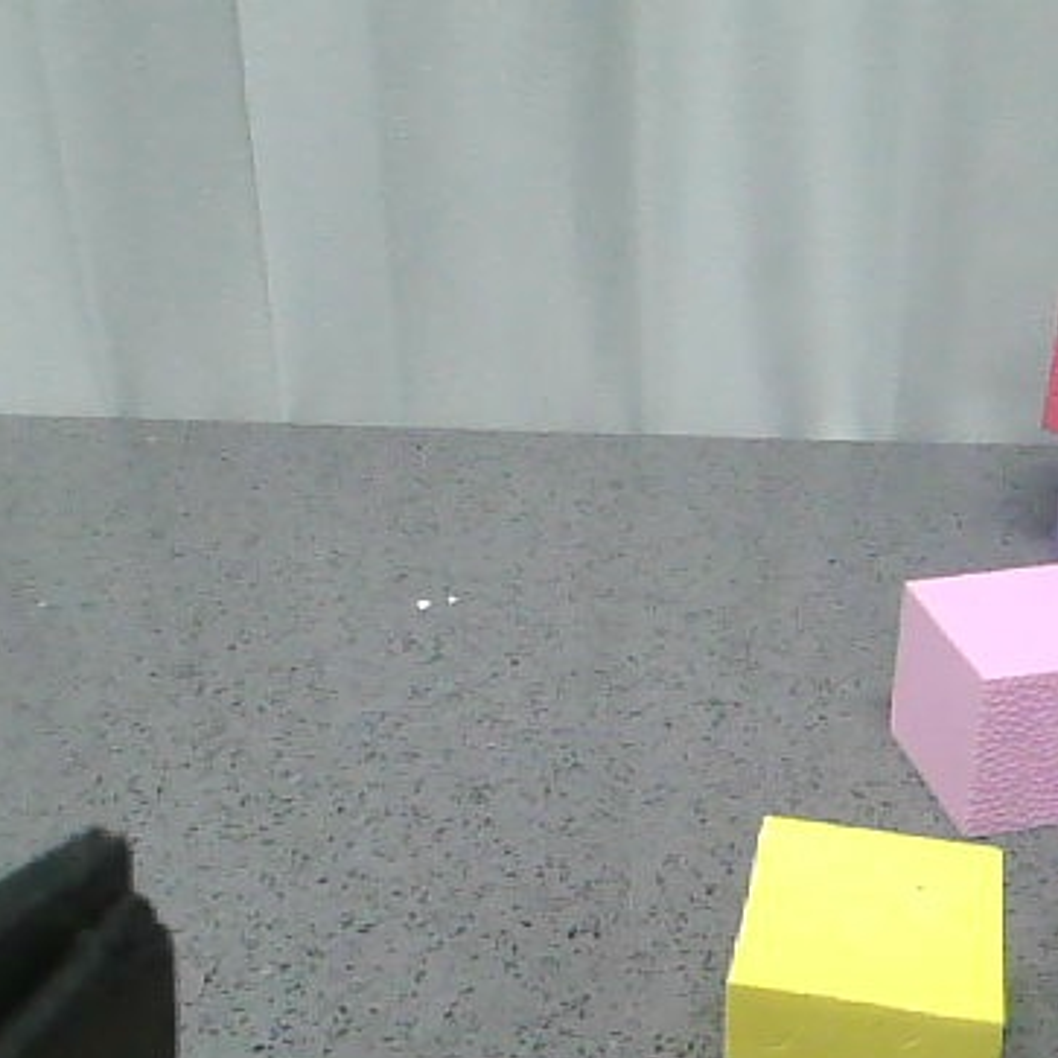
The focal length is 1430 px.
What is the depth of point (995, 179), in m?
0.669
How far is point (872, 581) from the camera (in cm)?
60.4
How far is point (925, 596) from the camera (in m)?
0.467
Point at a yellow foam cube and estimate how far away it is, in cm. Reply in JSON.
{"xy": [867, 977], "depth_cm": 31.3}
